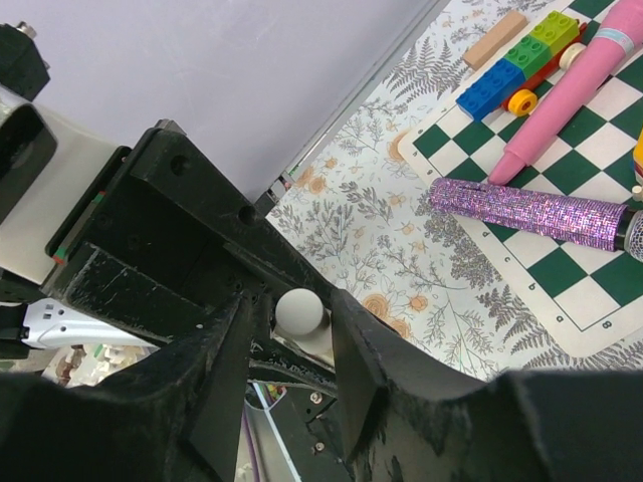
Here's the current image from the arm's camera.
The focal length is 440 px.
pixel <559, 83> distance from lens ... 45 centimetres
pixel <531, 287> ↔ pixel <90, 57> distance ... 57 centimetres
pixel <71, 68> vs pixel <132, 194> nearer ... pixel <132, 194>
